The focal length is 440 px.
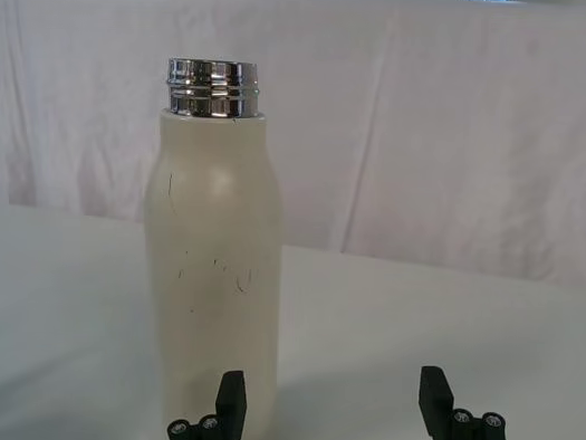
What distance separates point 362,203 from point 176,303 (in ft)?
1.36

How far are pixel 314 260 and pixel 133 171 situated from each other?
324 mm

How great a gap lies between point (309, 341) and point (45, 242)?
375 mm

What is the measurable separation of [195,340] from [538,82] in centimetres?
49.4

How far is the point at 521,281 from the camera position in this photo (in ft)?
1.67

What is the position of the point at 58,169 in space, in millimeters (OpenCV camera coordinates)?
(-369, -79, 714)

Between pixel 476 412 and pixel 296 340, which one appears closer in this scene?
pixel 476 412

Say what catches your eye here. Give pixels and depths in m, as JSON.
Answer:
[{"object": "thermos", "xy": [213, 268], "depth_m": 0.196}]

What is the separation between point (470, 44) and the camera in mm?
507

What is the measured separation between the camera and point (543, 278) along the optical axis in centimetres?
56.4

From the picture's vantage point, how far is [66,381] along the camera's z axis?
0.32 m

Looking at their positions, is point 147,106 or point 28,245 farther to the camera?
point 147,106

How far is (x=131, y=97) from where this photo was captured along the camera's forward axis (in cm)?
64.4

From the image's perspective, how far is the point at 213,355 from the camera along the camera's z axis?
0.684 feet

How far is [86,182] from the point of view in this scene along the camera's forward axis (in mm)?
709

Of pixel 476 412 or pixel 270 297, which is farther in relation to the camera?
pixel 476 412

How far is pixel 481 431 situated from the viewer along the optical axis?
0.14 meters

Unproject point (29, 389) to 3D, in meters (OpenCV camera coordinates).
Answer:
(-0.187, 0.120, 0.315)
